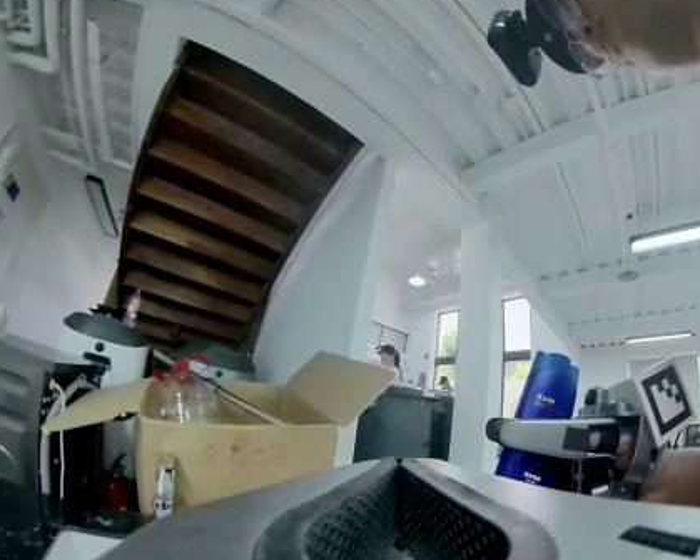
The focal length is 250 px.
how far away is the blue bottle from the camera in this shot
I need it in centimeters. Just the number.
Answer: 16.2
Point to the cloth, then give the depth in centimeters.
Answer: Not found.
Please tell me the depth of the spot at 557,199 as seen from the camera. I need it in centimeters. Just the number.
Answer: 169.0
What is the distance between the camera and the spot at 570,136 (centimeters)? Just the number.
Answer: 110.2
